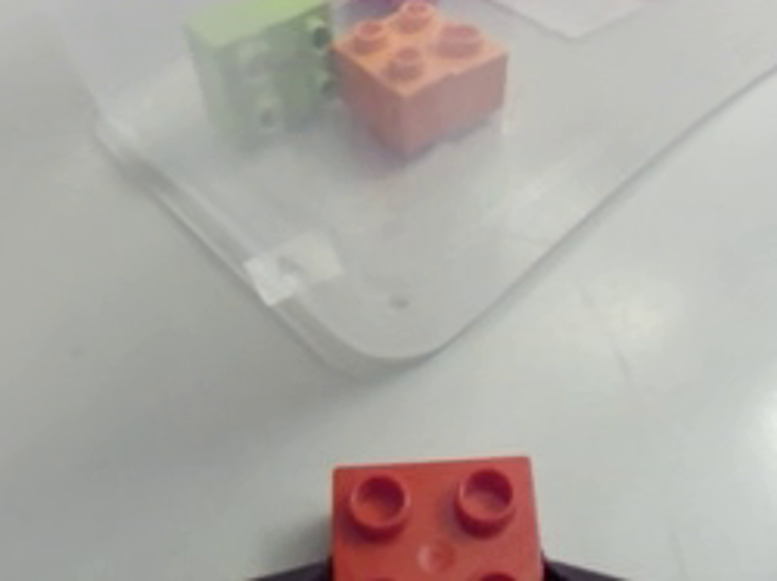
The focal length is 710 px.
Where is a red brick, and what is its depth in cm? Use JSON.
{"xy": [442, 551], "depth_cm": 9.8}
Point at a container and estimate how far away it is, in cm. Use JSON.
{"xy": [498, 197], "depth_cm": 16.2}
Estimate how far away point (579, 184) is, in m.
0.164
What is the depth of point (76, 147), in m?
0.179
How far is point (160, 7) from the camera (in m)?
0.203
